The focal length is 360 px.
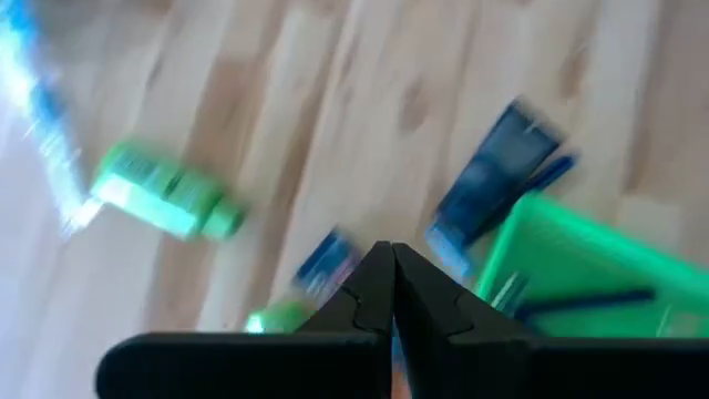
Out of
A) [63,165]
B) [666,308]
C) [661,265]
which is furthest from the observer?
[63,165]

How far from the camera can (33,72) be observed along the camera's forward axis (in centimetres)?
26.9

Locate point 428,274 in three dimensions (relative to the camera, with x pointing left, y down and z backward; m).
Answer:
(-0.016, 0.016, -0.082)

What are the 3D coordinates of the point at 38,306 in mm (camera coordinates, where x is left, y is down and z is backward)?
(231, 75, -257)

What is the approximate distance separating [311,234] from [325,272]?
0.03 metres

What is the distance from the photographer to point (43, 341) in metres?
0.26

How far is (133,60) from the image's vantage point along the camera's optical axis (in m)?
0.27

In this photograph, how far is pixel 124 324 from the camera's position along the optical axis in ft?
0.84

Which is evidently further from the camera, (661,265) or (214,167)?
(214,167)

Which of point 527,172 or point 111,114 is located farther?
point 111,114

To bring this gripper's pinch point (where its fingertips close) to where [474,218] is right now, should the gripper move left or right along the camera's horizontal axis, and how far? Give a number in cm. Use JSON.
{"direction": "right", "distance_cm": 6.7}

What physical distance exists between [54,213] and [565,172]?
1.225ft

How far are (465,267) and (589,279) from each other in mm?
88

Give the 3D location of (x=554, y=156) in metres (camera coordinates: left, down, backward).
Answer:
(-0.139, -0.032, -0.250)

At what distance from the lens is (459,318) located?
0.204ft

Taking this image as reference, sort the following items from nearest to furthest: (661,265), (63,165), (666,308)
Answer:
1. (661,265)
2. (666,308)
3. (63,165)

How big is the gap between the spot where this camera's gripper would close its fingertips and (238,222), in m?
0.17

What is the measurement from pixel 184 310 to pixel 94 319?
0.217 feet

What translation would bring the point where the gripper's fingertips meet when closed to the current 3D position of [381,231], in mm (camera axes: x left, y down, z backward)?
(-8, 1, -146)

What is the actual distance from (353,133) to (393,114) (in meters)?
0.03

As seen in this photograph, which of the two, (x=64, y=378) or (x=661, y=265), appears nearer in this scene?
(x=661, y=265)

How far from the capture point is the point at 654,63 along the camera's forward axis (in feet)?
0.85

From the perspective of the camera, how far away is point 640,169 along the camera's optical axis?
25.4 centimetres

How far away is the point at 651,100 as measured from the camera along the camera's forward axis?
0.26 metres

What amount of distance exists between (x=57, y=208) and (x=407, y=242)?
259 mm

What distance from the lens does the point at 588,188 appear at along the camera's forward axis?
25.4cm

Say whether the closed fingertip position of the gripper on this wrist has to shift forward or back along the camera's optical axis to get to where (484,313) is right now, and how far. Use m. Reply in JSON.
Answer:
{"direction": "back", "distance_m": 0.045}
